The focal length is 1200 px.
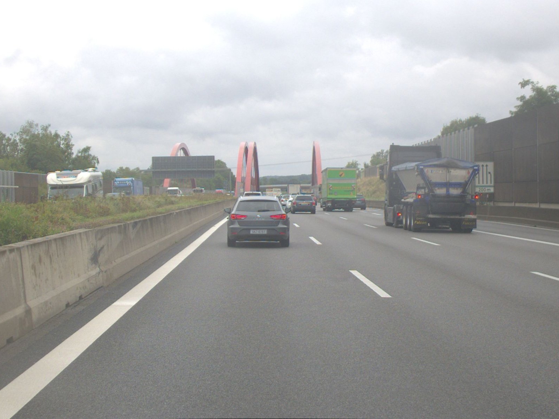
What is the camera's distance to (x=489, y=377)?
9.92 metres

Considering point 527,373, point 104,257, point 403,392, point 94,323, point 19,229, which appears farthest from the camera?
point 19,229

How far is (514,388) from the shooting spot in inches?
376

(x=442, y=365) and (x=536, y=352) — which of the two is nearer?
(x=442, y=365)

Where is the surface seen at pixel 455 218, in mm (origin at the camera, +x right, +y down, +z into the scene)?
(6859, 349, 46824)

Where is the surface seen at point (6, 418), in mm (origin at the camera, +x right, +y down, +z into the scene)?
(-1837, 1393, 8026)

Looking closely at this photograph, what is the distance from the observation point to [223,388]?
9.33 meters

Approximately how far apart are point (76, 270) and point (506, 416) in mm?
8580

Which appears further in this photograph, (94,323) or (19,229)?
(19,229)

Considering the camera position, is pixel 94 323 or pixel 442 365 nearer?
pixel 442 365

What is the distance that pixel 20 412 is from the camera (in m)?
8.27

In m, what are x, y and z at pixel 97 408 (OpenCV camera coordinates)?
(-1.28, 1.39, 8.42)

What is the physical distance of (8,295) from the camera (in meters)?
11.4

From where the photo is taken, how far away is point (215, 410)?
27.7 ft

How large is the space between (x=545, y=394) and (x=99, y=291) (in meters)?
9.23

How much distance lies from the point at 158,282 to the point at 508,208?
5188cm

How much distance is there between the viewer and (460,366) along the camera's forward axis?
34.7 feet

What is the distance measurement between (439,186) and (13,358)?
118 feet

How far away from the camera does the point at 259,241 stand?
1226 inches

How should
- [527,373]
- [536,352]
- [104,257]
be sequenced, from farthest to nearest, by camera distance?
1. [104,257]
2. [536,352]
3. [527,373]

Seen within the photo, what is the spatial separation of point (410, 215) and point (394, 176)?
235 inches

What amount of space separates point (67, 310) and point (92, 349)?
2817 mm

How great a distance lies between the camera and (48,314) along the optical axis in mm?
13233
